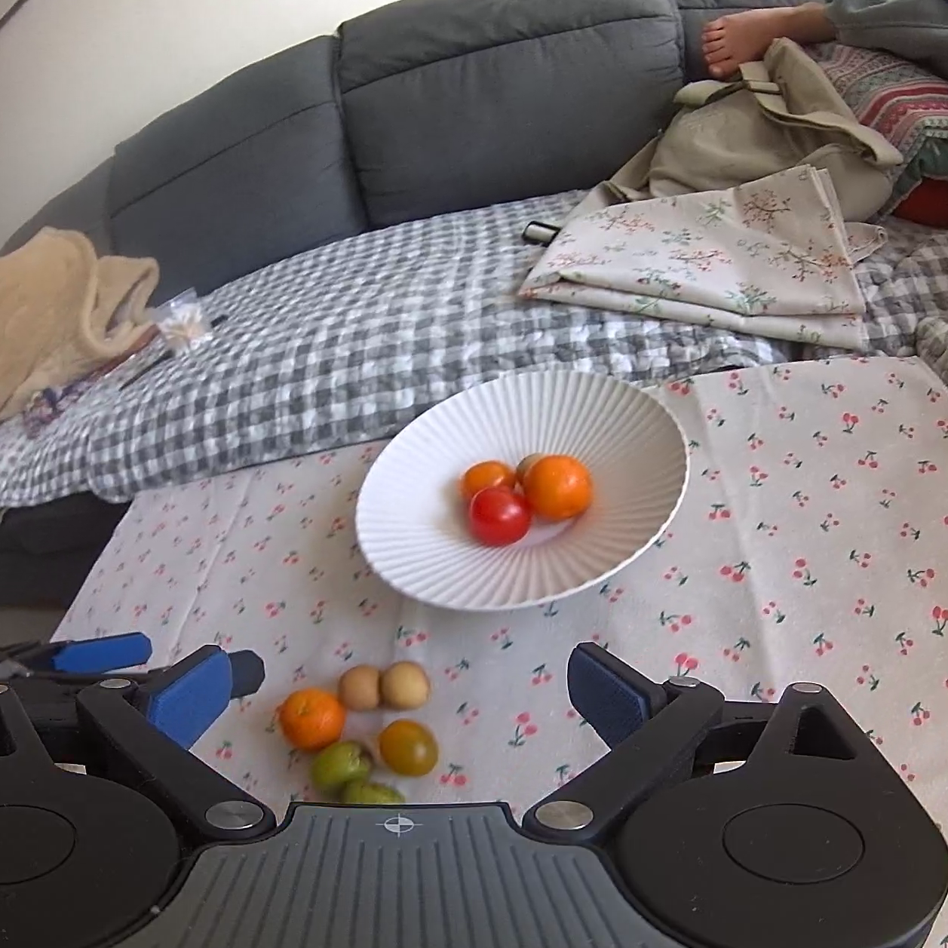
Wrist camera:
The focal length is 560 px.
**With the origin at the tomato at <498, 516> and x increasing to the left in the image, is the orange at <309, 717>'s x coordinate positive or negative?**
positive

**If a finger tracing straight across the picture must touch the orange at <309, 717> before the tomato at <498, 516>, does it start from the left or right?**
left

